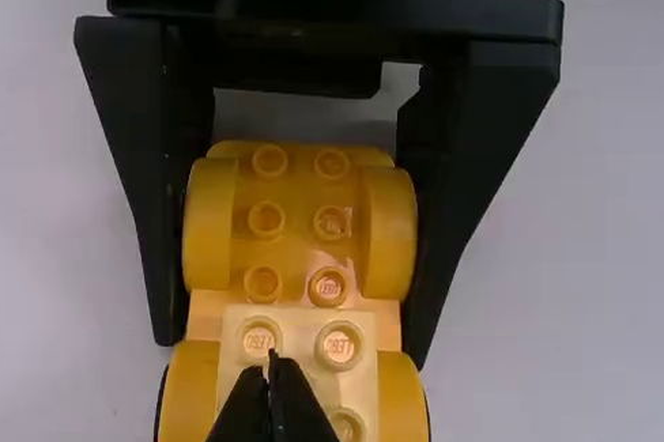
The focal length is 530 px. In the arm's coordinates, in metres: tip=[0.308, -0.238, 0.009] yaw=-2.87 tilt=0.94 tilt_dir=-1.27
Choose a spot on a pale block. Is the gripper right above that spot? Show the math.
Pale block: at (301, 343)
Spot straight below the gripper: (277, 418)
Offset right in the image ~ 0.006 m
Offset up in the image ~ 0.012 m
Image right, in the arm's axes = (cos(yaw), sin(yaw)) = (cos(-2.87), sin(-2.87)) = (-0.963, -0.268)
Image up, in the arm's axes = (-sin(yaw), cos(yaw)) = (0.268, -0.963)
Move = offset right * image right + offset up * image up = 0.006 * (-0.963, -0.268) + 0.012 * (0.268, -0.963) = (-0.003, -0.013) m
Target = tip + move = (0.308, -0.238) + (-0.003, -0.013) = (0.305, -0.251) m
Length of the move = sqrt((-0.003)**2 + (-0.013)**2) = 0.013 m
Lined up (within 0.02 m)? 0.013 < 0.02, so yes
